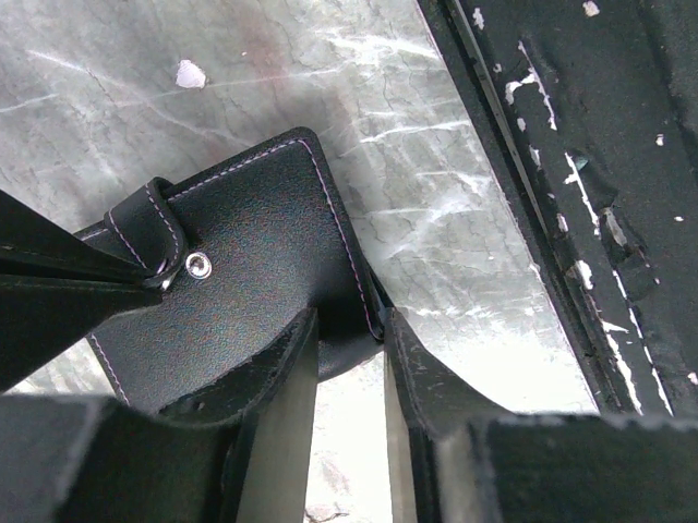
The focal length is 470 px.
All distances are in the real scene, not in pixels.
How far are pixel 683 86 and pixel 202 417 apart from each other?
0.477ft

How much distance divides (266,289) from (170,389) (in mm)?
52

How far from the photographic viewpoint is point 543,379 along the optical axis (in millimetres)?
157

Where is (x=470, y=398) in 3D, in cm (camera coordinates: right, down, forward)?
(2.1, 2.3, 7.9)

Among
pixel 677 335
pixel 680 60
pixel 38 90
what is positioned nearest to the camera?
pixel 680 60

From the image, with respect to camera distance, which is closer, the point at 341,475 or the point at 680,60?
the point at 680,60

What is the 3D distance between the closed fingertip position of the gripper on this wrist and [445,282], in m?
0.033

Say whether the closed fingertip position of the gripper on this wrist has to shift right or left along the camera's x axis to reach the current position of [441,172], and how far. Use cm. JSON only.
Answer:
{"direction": "right", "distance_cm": 2.7}

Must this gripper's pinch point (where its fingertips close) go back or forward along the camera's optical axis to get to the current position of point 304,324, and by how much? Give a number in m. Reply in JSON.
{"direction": "back", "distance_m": 0.024}

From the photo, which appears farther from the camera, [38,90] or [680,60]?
[38,90]

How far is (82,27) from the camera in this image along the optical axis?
155 millimetres

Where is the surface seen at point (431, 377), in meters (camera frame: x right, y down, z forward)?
(0.016, 0.022, 0.089)

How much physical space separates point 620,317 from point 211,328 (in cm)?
13.3

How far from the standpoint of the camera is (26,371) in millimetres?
91

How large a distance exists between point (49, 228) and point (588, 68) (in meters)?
0.147

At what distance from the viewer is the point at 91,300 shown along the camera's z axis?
118mm

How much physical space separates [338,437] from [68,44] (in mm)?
165

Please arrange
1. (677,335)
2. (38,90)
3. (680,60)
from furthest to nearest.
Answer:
(38,90)
(677,335)
(680,60)

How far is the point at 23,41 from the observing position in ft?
0.525

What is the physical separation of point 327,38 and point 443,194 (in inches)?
2.30

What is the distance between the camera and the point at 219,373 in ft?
0.526

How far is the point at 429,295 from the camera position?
0.515 feet

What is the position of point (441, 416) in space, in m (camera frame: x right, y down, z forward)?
(0.014, 0.023, 0.069)

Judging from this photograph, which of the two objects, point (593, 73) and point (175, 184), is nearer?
point (593, 73)

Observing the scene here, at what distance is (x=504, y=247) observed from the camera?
0.485 feet

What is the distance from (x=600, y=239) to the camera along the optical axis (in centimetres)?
14.0

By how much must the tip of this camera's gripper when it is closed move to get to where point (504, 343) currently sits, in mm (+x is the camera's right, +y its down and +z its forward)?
(51, 10, 7)
